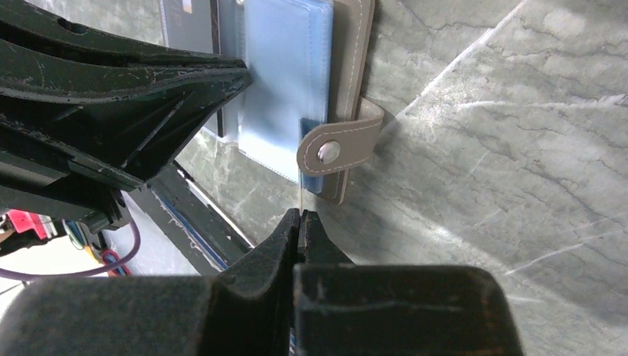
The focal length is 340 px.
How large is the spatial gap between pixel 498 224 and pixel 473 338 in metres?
0.117

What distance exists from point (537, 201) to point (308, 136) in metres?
0.085

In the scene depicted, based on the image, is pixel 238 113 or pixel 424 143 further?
pixel 238 113

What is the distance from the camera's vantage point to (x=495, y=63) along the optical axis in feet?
0.364

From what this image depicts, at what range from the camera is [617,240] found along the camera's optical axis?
0.107 m

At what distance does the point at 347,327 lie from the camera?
0.031 metres

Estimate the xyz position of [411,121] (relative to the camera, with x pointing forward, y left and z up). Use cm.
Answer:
(13.9, -4.0, 2.3)

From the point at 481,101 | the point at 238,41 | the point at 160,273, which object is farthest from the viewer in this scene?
the point at 160,273

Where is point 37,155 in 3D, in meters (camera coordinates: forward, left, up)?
(0.115, 0.094, 0.008)

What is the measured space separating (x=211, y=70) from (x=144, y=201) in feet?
0.951

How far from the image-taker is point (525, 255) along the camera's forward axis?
0.424 feet

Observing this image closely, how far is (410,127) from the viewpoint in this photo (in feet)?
0.462

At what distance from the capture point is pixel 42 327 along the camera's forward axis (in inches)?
1.23

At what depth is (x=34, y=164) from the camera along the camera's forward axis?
11.3cm

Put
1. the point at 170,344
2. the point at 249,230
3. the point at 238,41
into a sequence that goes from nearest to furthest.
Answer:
the point at 170,344
the point at 238,41
the point at 249,230

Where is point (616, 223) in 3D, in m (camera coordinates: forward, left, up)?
(0.106, -0.096, -0.014)

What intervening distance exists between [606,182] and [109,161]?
0.187 m

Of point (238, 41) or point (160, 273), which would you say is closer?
point (238, 41)

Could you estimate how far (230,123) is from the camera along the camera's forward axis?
0.686 ft

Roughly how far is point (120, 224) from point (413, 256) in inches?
5.70

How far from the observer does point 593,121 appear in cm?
10.0

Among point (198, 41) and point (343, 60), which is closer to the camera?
point (343, 60)

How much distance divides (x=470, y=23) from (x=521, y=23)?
0.60 inches
